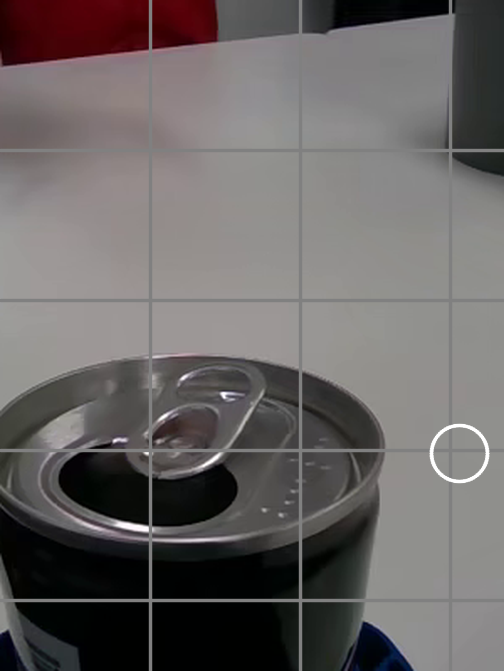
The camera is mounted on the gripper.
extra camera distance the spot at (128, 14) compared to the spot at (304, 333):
0.617 metres
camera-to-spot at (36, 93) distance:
0.740 metres
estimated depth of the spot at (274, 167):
0.516 metres
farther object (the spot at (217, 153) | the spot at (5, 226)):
the spot at (217, 153)
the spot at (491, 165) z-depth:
0.495 metres
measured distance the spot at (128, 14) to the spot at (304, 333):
0.778 metres
